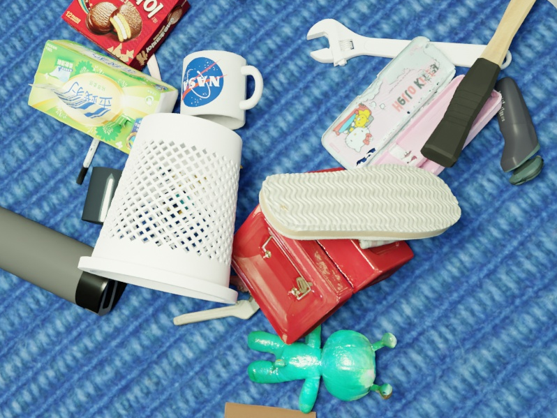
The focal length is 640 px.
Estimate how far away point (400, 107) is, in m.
0.818
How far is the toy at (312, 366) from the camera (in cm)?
81.3
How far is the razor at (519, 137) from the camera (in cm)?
82.4
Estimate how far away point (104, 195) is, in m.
0.873
